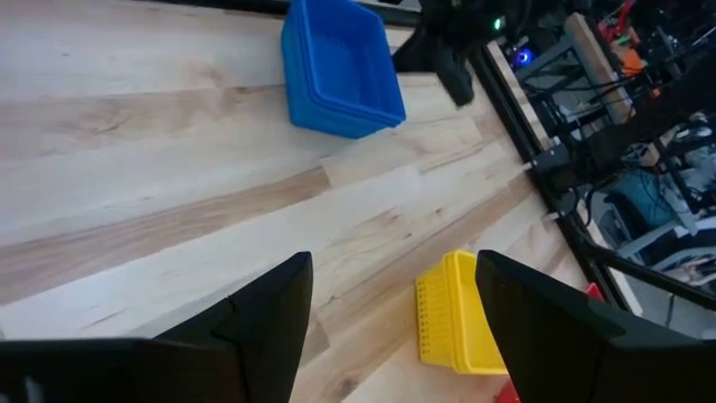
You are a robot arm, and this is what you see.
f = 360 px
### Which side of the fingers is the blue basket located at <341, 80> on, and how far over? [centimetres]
left by 3.5 centimetres

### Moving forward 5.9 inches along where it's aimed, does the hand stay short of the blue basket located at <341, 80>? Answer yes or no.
yes

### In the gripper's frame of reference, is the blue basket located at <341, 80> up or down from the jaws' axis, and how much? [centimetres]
up by 4.8 centimetres

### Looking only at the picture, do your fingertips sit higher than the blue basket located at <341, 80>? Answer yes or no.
no

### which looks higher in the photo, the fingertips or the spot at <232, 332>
the fingertips

